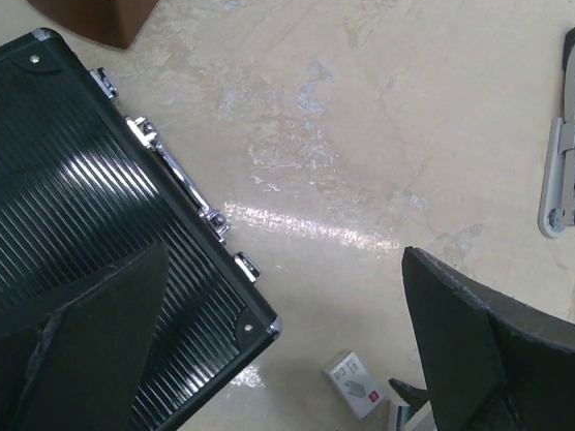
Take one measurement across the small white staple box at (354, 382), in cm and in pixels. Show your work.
Physical size ≈ 3.1 cm
Edge pixels: (341, 393), (368, 373)
Size in pixels = √((368 − 341)² + (393 − 373)²) = 34 px
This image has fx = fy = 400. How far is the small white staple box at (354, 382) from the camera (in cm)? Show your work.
Depth = focal length × physical size ÷ size in pixels = 400 × 3.1 ÷ 34 = 36.5 cm
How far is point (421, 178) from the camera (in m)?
0.440
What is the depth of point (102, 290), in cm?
9.7
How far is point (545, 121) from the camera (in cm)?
50.6
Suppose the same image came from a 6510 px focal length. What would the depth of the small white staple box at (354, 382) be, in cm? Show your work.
Depth = focal length × physical size ÷ size in pixels = 6510 × 3.1 ÷ 34 = 593.6 cm
